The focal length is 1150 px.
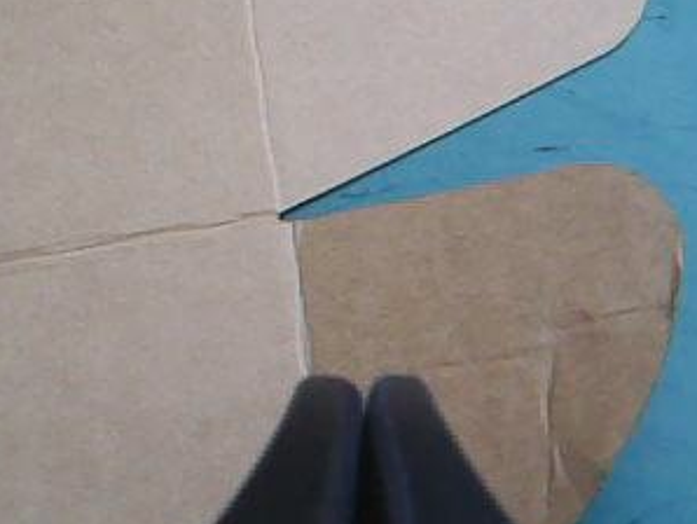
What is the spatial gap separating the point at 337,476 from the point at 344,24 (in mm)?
196

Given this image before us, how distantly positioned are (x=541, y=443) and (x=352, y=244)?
6.0 centimetres

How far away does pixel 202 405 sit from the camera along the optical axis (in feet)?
0.86

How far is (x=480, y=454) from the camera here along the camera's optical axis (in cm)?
25.1

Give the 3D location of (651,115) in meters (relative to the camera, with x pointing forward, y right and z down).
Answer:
(0.268, 0.071, -0.034)

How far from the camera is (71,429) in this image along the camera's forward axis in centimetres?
26.5

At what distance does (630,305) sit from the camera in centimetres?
25.5

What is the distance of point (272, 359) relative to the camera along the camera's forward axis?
10.33 inches

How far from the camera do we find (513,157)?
26.8 cm

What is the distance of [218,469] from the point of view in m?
0.26

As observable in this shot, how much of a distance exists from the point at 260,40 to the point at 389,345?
82mm

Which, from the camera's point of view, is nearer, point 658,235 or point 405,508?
point 405,508

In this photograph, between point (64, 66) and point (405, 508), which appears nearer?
point (405, 508)

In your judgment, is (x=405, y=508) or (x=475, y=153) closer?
(x=405, y=508)

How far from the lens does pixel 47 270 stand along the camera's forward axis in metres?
0.28

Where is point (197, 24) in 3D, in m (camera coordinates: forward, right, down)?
(0.283, -0.037, -0.059)

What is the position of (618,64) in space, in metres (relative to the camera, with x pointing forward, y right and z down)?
(0.271, 0.064, -0.047)

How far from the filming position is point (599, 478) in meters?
0.25

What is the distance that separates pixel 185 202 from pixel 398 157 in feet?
0.17

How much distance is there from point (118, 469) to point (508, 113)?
0.12 meters

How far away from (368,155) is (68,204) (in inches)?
2.88
